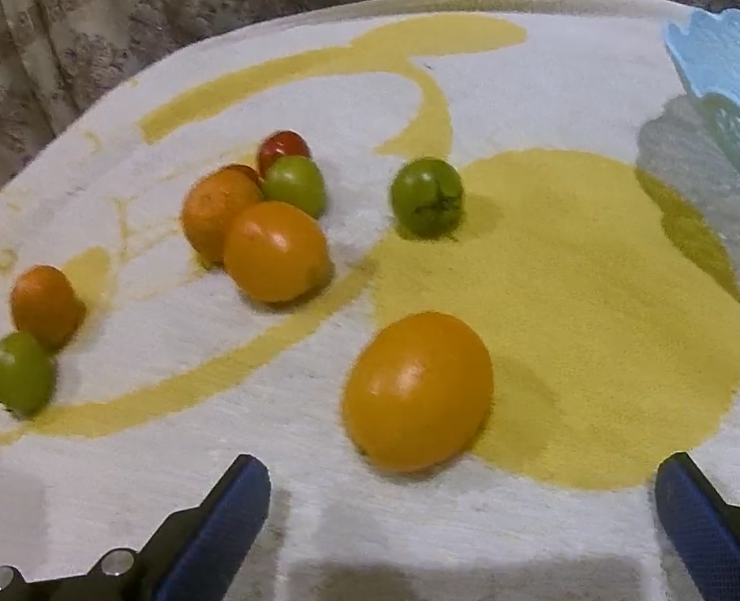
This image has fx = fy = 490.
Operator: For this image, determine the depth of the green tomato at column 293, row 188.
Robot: ~8.1 in.
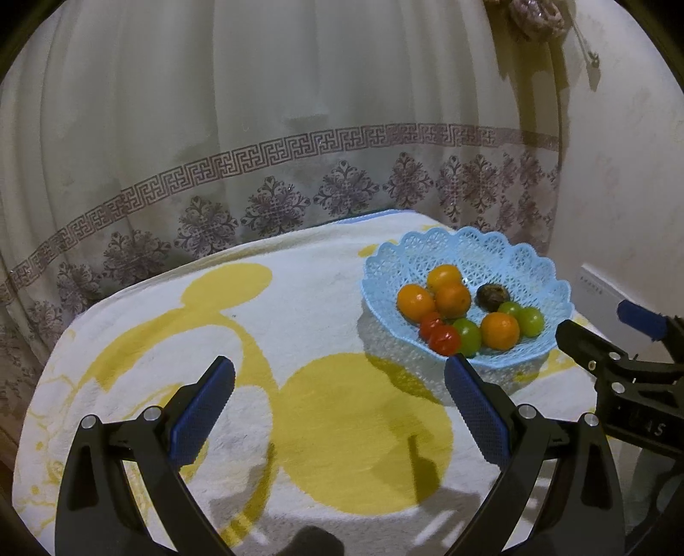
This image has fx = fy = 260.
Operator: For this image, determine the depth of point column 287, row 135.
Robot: ~17.4 in.
